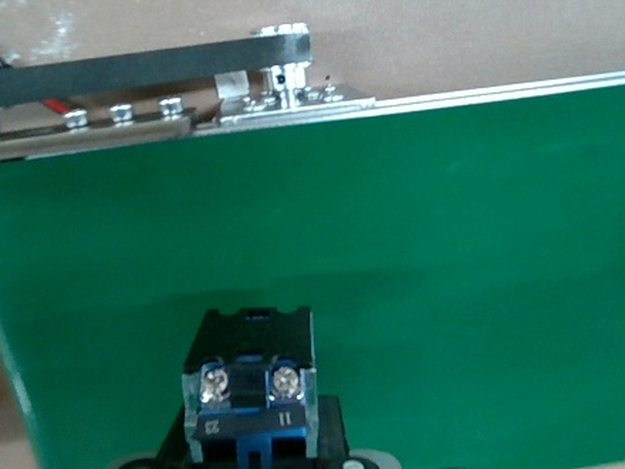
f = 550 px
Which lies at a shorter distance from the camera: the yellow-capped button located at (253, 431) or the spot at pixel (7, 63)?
That's the yellow-capped button located at (253, 431).
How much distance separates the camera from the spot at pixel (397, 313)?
I'd estimate 0.189 meters.
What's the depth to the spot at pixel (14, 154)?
Around 0.159 meters.
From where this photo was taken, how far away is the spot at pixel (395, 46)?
I'd say 0.226 meters.
